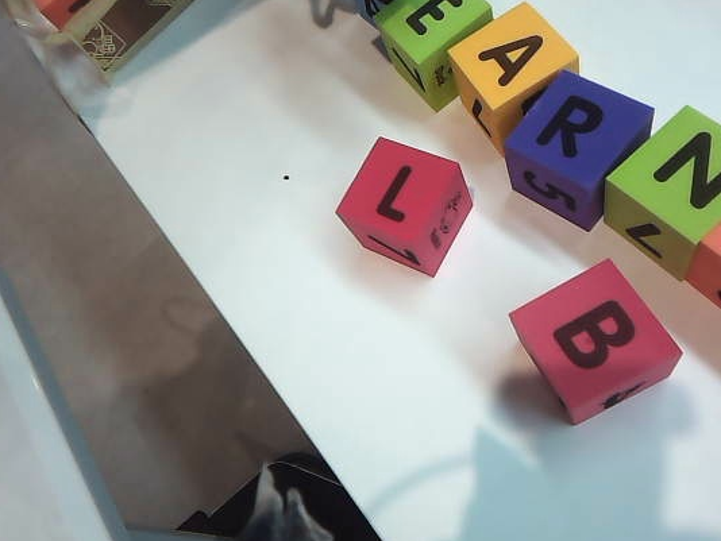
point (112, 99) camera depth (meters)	0.502
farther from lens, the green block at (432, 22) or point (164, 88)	point (164, 88)
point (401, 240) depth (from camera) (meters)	0.317
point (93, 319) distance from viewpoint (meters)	1.437
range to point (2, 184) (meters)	1.718
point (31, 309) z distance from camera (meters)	1.516
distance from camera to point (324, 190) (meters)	0.402
